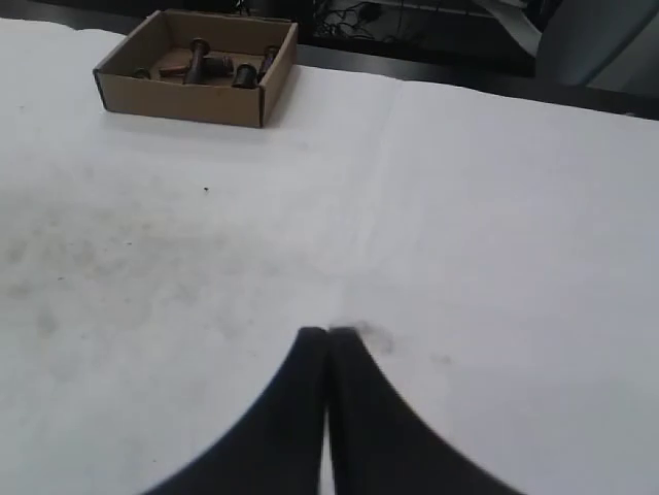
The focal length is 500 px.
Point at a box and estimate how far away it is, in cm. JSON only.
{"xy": [159, 43], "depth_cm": 54.4}
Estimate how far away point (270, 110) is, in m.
0.464
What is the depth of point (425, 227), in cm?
36.3
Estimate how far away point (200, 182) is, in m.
0.389
